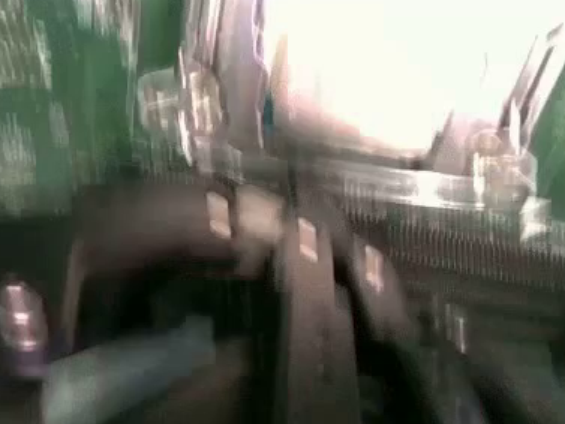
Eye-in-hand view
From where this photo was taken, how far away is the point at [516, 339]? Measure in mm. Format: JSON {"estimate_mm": 180}
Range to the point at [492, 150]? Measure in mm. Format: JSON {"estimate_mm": 146}
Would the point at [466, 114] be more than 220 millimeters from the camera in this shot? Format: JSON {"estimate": false}
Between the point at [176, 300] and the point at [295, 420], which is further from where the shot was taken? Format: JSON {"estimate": "point at [176, 300]"}
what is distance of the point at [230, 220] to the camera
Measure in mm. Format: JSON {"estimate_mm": 112}
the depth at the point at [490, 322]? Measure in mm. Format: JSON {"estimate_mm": 178}
